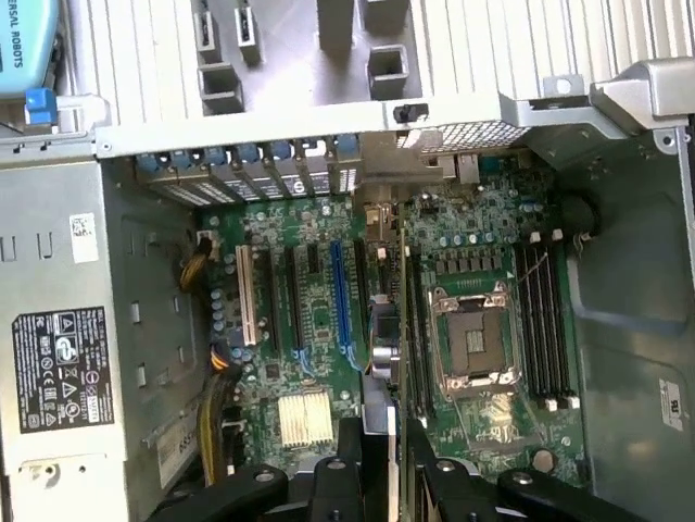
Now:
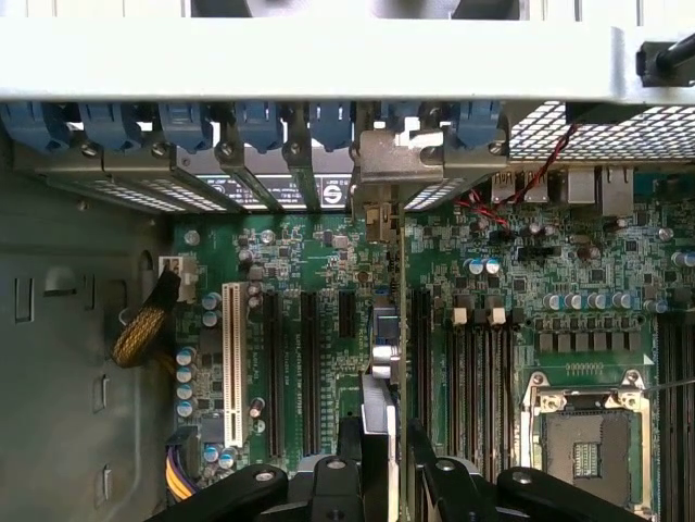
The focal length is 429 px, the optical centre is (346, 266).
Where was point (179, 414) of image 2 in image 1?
[215, 330]
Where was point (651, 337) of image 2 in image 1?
[510, 260]
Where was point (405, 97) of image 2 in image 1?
[303, 138]
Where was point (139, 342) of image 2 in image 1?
[194, 272]
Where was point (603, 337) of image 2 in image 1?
[477, 262]
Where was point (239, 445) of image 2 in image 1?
[254, 344]
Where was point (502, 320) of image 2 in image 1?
[408, 254]
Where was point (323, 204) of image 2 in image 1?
[293, 194]
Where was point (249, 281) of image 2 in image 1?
[251, 244]
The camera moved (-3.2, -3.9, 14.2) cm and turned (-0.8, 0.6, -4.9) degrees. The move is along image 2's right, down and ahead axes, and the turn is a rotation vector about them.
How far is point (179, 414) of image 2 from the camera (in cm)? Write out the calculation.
Same point in image 1: (215, 330)
Lens distortion: small
Without the rotation = (215, 330) rotated by (0.8, -0.6, 4.9) degrees = (206, 312)
Shift in y = 312 − 414 = -102 px
Pixels from centre = 312 − 266 = 46 px
Depth = (focal length × move down − pixels from centre × move ahead) / shift = (429 × (-3.9) − 46 × 14.2) / (-102) = (-1673.1 − 653.2) / (-102) = -2326.3 / (-102) = 22.8 cm
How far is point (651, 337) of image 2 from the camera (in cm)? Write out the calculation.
Same point in image 1: (510, 260)
Lens distortion: small
Without the rotation = (510, 260) rotated by (0.8, -0.6, 4.9) degrees = (505, 268)
Shift in x = 505 − 651 = -146 px
Pixels from centre = 505 − 346 = 159 px
Depth = (focal length × move right − pixels from centre × move ahead) / shift = (429 × (-3.2) − 159 × 14.2) / (-146) = (-1372.8 − 2257.8) / (-146) = -3630.6 / (-146) = 24.9 cm
